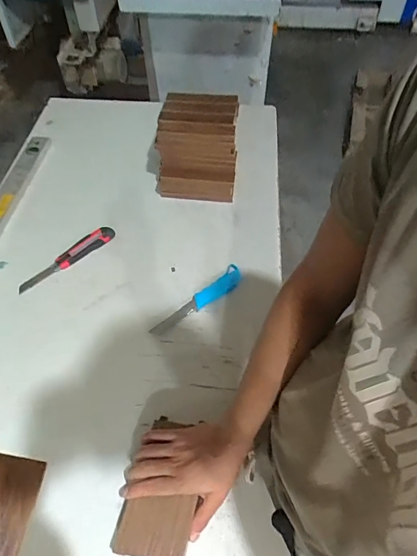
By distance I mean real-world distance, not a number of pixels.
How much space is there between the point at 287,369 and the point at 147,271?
1.384 ft

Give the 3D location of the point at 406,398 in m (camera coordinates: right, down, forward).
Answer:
(0.134, 0.082, 0.272)

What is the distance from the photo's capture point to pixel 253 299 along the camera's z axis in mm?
778

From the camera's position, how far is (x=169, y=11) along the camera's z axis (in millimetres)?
1249

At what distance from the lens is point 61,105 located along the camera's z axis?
3.419ft

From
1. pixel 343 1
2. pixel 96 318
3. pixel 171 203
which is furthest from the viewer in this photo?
pixel 343 1

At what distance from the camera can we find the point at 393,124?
0.896 feet

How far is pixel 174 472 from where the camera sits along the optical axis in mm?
544

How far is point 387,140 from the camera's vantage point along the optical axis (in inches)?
11.05

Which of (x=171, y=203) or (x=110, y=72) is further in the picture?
(x=110, y=72)

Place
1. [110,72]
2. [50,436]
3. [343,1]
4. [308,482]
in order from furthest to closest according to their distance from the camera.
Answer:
[343,1]
[110,72]
[50,436]
[308,482]

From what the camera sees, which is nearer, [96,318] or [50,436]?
[50,436]

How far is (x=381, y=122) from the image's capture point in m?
0.28

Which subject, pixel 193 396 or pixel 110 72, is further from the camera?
pixel 110 72

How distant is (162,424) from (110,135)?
0.82 meters

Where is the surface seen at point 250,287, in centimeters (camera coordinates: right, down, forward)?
(8.2, 2.0, 78.8)

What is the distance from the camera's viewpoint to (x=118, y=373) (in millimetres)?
690

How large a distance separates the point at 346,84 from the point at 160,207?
6.112 ft

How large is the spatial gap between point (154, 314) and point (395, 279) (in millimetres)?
545

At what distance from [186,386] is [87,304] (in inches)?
10.16

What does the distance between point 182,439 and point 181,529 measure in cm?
10.9

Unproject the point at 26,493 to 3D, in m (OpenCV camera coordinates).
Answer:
(-0.094, 0.111, 0.203)

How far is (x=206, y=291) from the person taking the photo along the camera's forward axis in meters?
0.77
